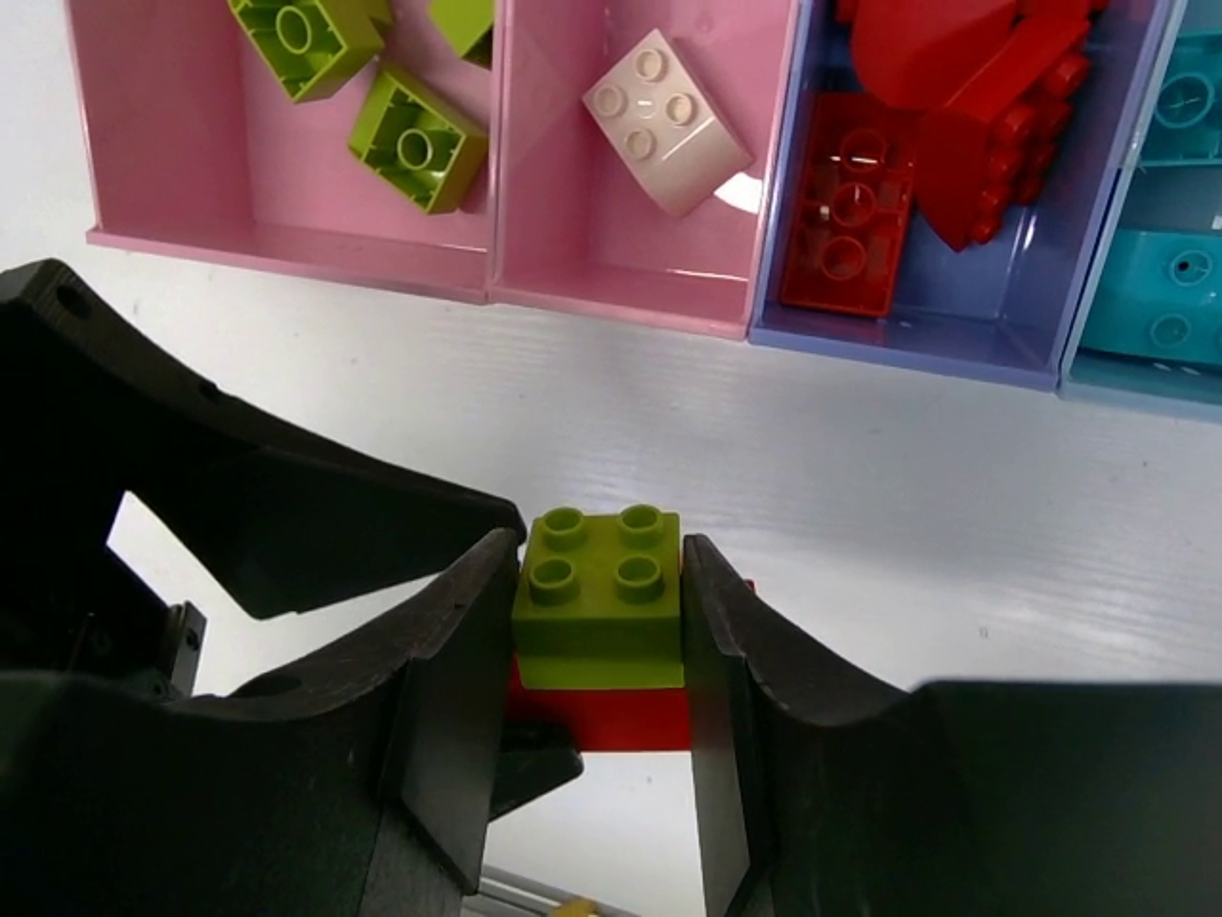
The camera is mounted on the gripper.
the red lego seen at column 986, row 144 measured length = 0.055 metres
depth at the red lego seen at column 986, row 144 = 0.176 metres
